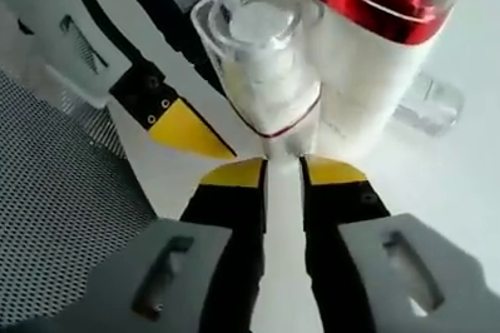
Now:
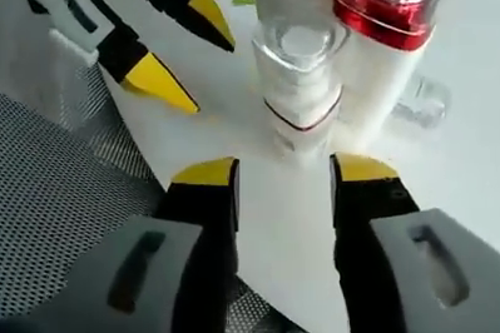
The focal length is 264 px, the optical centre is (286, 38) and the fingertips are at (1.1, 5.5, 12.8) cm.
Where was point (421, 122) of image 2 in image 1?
[428, 129]
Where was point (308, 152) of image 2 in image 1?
[283, 164]
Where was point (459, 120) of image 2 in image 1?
[470, 128]
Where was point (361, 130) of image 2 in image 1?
[355, 138]
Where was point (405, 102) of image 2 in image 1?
[410, 106]
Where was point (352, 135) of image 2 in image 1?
[343, 143]
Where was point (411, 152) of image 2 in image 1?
[413, 162]
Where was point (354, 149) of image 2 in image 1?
[339, 156]
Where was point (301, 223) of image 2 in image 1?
[276, 233]
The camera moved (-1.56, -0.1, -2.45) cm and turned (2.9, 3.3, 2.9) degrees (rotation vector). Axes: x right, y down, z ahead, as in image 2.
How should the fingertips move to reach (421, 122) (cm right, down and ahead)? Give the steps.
Match in image 1: (428, 129)
Lens distortion: large, but it mostly cancels out here
With the camera's turn undone = (428, 129) rotated by (-2.9, -3.3, -2.9) degrees = (416, 134)
Shift in y = 134 - 122 = 12 px
Pixels from centre = 134 - 38 = 96 px
Depth = (focal length * move down - pixels from centre * move ahead) / shift = (264 * (-0.1) - 96 * (-2.45)) / 12 = (-26.4 - (-235.2)) / 12 = 208.8 / 12 = 17.4 cm
Right of the camera ~ 10.3 cm
Down from the camera ~ 6.3 cm
From the fingertips = (right, down, depth) - fingertips = (10.3, 6.3, 17.4) - (1.1, 5.5, 12.8) = (9.2, 0.8, 4.6) cm
Would closing now pinch that exact spot? no
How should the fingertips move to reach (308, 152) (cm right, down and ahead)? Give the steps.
Match in image 1: (283, 164)
Lens distortion: large, but it mostly cancels out here
With the camera's turn undone = (283, 164) rotated by (-2.9, -3.3, -2.9) degrees = (274, 181)
Shift in x = 274 - 308 = -34 px
Pixels from centre = 274 - 286 = -12 px
Depth = (focal length * move right - pixels from centre * move ahead) / shift = (264 * (-1.56) - (-12) * (-2.45)) / (-34) = (-411.84 - 29.4) / (-34) = -441.24 / (-34) = 13.0 cm
Right of the camera ~ 1.2 cm
Down from the camera ~ 6.0 cm
From the fingertips = (right, down, depth) - fingertips = (1.2, 6.0, 13.0) - (1.1, 5.5, 12.8) = (0.1, 0.5, 0.2) cm
Would closing now pinch that exact spot? yes
